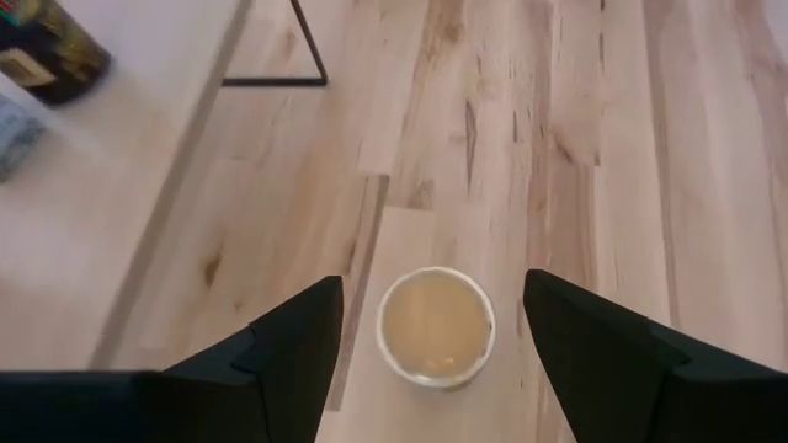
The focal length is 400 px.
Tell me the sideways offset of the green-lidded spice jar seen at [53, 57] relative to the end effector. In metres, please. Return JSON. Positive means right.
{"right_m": -0.193}
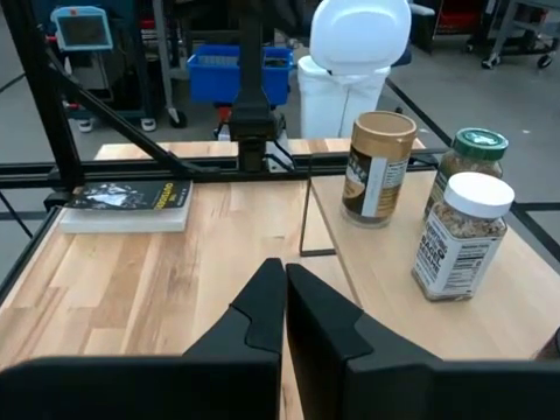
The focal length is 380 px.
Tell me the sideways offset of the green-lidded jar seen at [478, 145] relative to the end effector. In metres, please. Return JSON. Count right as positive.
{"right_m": 0.194}
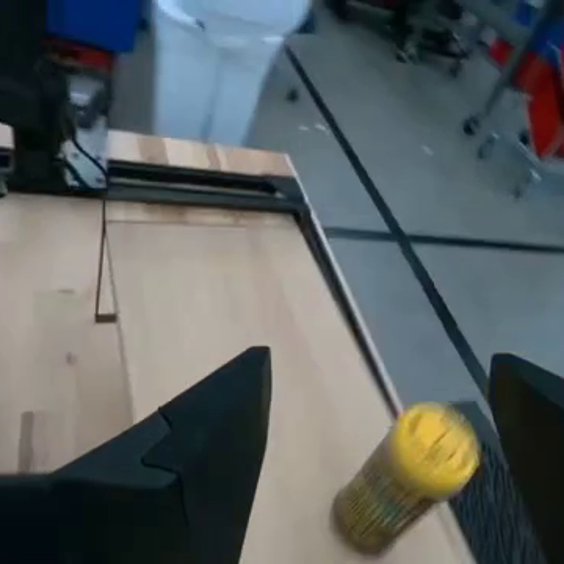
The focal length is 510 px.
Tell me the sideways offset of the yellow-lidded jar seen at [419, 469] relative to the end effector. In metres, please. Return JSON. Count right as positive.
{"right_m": 0.032}
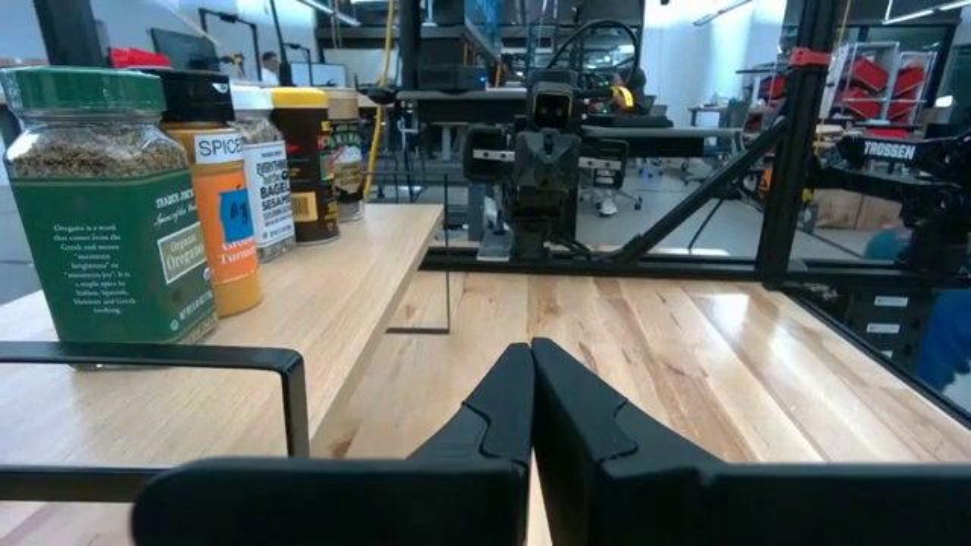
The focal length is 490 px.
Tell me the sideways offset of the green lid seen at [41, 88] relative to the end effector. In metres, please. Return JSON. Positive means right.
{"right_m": -0.152}
